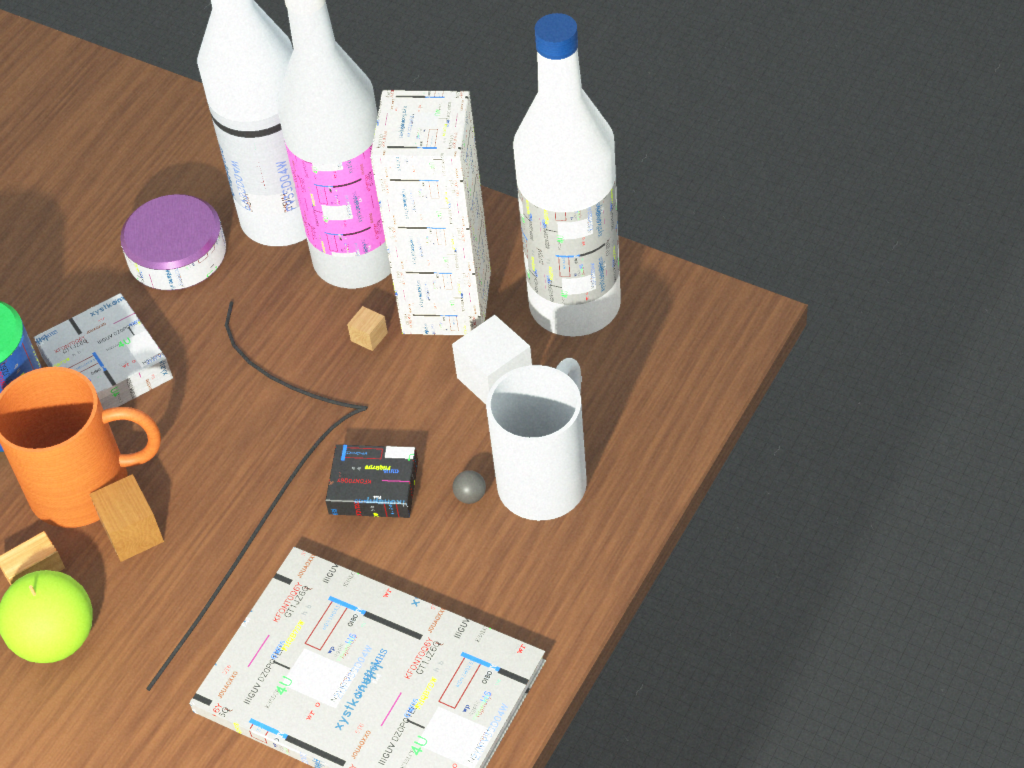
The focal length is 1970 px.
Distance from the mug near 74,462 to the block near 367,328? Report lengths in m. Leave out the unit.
0.3

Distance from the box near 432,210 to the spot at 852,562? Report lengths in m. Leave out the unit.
1.1

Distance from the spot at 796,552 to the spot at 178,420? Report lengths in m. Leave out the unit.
1.1

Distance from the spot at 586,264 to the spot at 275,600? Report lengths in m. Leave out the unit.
0.4

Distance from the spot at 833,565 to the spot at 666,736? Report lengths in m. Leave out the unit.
0.3

